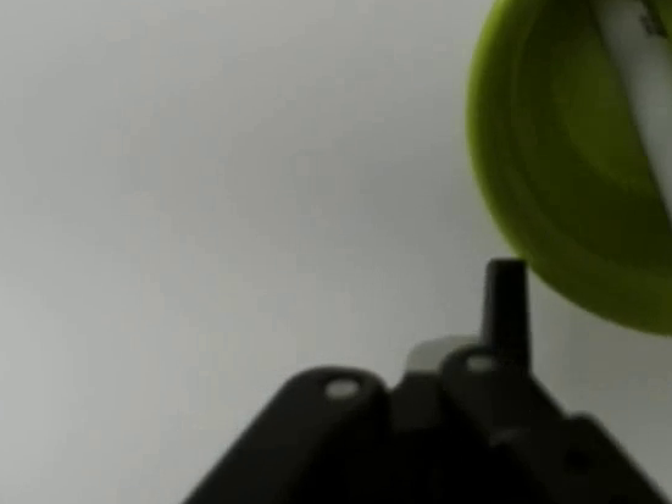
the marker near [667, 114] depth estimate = 17cm
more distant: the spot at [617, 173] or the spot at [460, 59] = the spot at [460, 59]
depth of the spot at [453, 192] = 27cm
